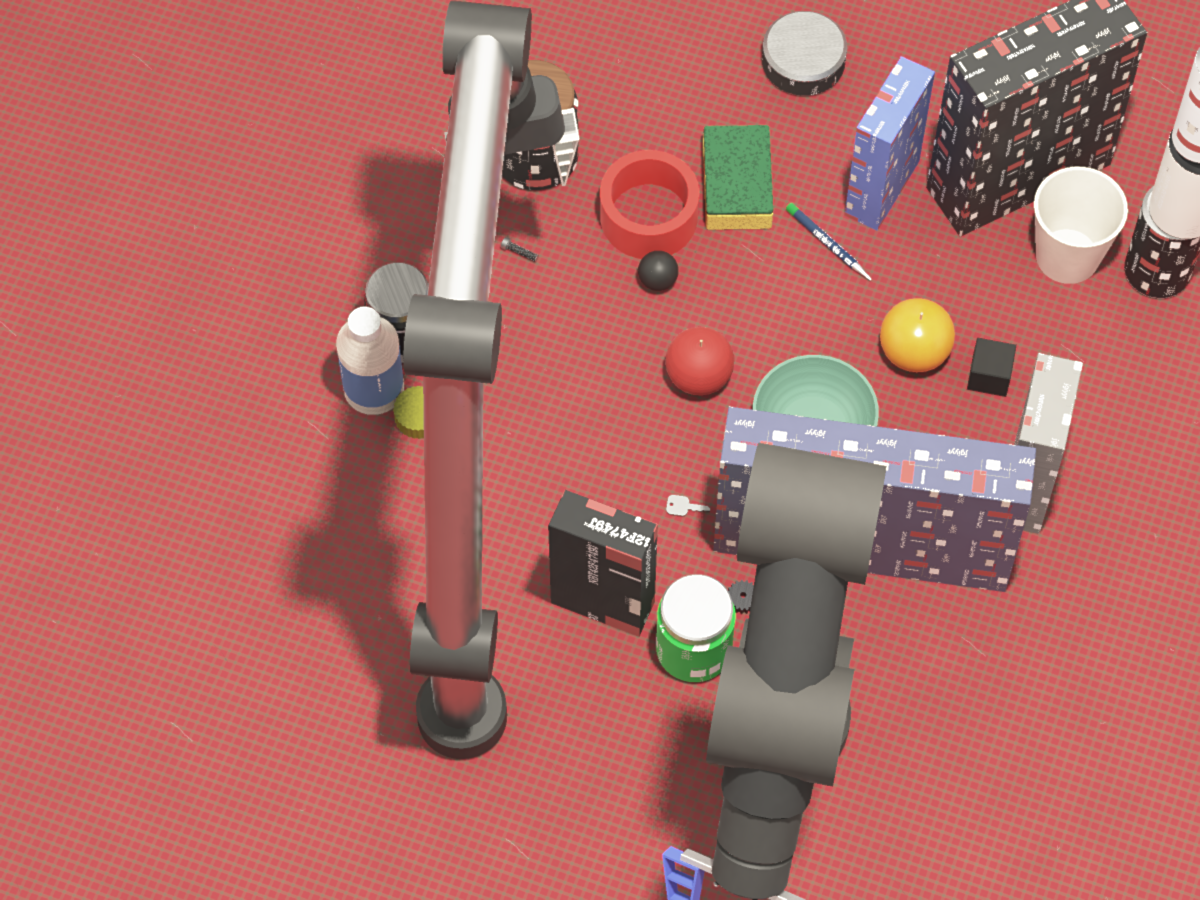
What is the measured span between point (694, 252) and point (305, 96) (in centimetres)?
43.1

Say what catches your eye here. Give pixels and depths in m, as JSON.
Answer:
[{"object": "cube", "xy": [991, 367], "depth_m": 2.953}, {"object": "gear", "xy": [738, 594], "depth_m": 2.880}]

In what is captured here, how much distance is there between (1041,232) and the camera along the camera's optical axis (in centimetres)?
297.1

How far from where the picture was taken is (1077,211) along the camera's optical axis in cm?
303.6

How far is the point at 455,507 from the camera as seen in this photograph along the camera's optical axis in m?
2.51

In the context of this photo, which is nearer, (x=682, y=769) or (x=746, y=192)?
(x=682, y=769)

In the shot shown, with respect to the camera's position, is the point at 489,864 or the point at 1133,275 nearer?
the point at 489,864

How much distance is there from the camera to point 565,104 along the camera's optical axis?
2992 mm

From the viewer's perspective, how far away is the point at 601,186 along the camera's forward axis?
3.03 meters

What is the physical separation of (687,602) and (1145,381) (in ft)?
1.76

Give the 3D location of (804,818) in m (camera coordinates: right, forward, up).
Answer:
(0.184, 2.793, -0.332)

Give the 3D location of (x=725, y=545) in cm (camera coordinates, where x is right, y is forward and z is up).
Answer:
(11.7, 289.3, -8.9)

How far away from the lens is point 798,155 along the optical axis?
10.182ft

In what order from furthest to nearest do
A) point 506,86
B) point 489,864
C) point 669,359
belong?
point 669,359
point 489,864
point 506,86

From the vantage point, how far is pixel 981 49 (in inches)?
113.29

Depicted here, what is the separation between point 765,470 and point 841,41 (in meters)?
0.95

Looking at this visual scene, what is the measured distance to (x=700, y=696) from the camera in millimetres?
2846

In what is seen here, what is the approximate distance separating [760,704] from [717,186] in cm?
87.0
